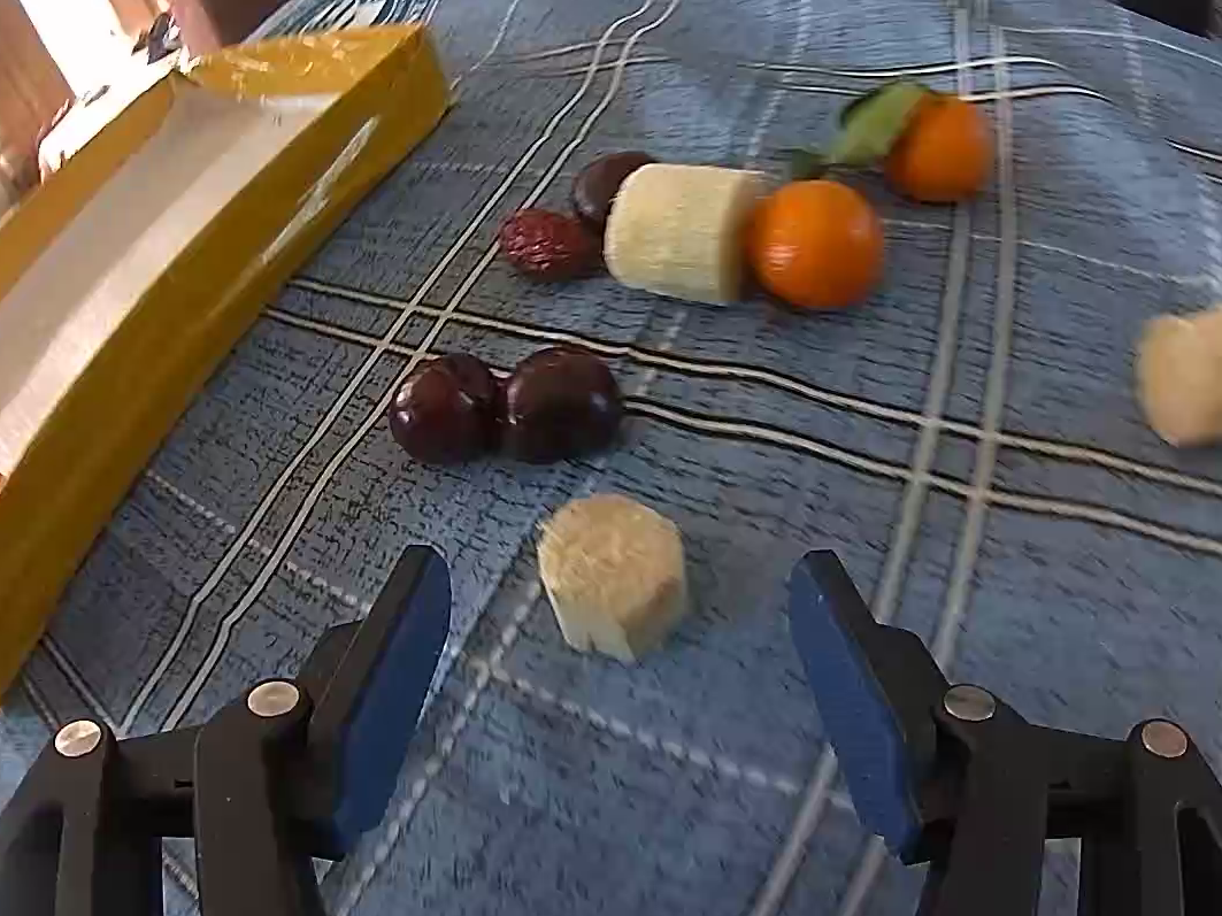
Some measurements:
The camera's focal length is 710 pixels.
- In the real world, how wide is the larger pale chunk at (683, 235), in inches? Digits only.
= 1.4
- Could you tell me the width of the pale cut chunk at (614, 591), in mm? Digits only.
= 28
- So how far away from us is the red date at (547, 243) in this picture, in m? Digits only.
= 0.198
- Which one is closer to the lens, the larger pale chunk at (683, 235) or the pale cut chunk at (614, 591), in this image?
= pale cut chunk
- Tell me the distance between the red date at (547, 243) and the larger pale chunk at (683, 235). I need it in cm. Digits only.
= 4.6
